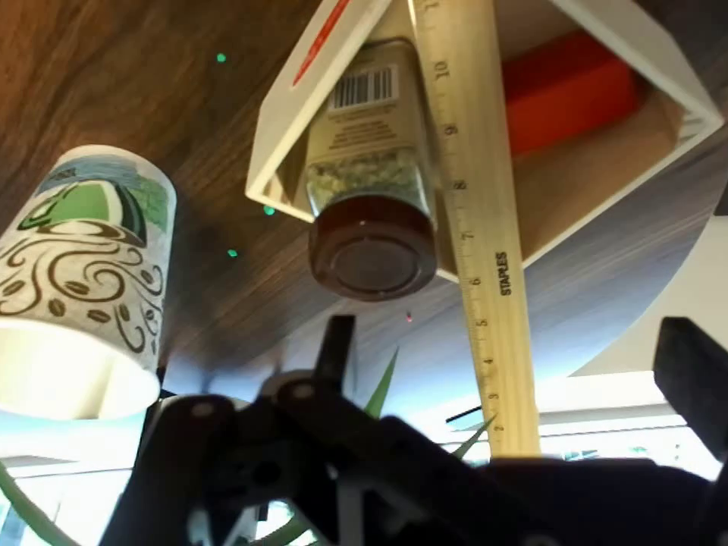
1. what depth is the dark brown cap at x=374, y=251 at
178 mm
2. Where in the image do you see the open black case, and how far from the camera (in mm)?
no open black case visible
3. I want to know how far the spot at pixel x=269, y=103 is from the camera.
248 mm
